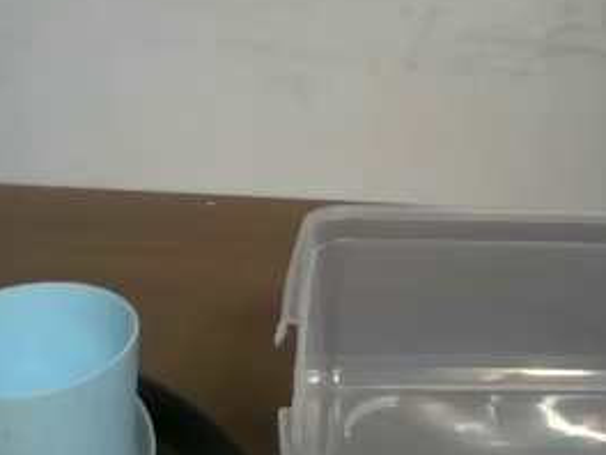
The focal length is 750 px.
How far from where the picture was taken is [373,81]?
0.586m

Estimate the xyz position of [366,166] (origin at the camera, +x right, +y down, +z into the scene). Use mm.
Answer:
(53, -49, 616)

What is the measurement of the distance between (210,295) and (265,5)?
0.747ft

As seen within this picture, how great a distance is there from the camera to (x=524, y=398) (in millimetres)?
379

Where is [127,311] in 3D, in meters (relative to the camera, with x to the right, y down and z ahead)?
(-0.068, 0.033, 0.297)

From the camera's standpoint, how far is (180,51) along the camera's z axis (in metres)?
0.597

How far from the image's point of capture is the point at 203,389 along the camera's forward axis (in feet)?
1.310

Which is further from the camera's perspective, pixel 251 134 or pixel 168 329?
pixel 251 134

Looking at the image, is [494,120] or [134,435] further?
[494,120]

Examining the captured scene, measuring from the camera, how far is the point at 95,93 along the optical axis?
620mm

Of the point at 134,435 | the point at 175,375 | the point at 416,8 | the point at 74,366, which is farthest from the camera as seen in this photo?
the point at 416,8

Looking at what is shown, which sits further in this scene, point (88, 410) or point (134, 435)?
point (134, 435)

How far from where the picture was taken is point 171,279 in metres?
0.511

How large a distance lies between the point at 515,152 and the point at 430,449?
12.44 inches

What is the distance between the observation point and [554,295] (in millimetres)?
366

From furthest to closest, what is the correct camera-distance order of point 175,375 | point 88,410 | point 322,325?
point 175,375
point 322,325
point 88,410

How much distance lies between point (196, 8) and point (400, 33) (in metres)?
0.155

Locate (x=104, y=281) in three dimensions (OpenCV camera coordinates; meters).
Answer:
(-0.132, 0.037, 0.508)

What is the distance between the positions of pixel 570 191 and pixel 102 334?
428 millimetres

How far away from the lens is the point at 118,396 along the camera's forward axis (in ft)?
0.886

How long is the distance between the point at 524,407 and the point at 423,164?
10.82 inches

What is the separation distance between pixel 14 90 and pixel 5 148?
52mm

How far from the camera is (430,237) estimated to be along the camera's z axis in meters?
0.351
